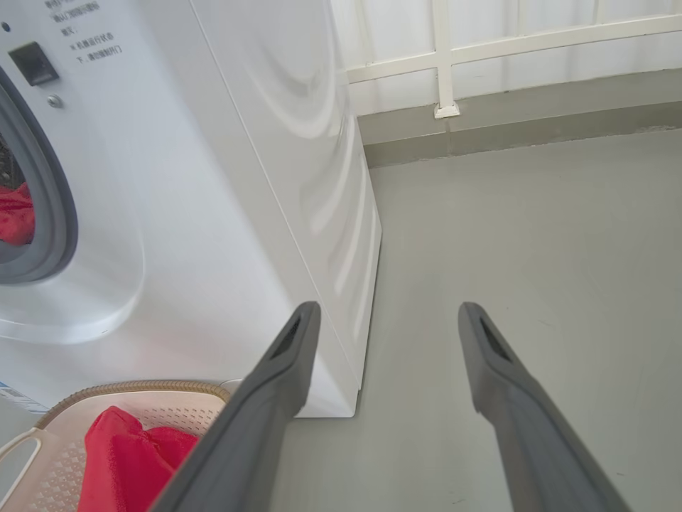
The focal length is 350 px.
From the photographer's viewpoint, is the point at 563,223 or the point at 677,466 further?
the point at 563,223

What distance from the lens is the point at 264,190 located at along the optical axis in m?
0.268

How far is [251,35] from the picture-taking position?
0.861ft

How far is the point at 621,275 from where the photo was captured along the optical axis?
0.485 metres

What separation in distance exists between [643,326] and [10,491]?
77.7 centimetres

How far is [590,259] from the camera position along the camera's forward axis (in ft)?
1.712

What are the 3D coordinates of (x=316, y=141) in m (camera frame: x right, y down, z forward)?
(-0.026, -0.124, 0.381)

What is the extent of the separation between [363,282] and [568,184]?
0.493 m

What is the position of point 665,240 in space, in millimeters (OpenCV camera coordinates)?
(521, -25, 503)

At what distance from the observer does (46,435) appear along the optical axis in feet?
1.426

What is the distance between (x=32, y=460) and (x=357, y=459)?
0.375 metres

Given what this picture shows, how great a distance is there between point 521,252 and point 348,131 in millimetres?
356

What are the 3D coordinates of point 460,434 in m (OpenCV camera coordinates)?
(0.141, 0.212, 0.399)

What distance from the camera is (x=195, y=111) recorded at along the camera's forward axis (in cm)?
20.3

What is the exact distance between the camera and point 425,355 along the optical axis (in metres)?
0.491

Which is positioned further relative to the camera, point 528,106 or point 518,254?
point 528,106

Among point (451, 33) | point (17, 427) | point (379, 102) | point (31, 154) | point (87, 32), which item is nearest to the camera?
point (87, 32)

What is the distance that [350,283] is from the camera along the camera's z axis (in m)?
0.467

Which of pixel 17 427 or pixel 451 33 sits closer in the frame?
pixel 17 427

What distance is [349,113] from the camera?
0.537 meters

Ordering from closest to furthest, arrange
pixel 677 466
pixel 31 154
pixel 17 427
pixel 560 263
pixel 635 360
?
pixel 31 154, pixel 677 466, pixel 635 360, pixel 560 263, pixel 17 427

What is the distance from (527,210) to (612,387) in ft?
1.213

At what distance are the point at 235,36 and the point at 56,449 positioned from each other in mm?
510
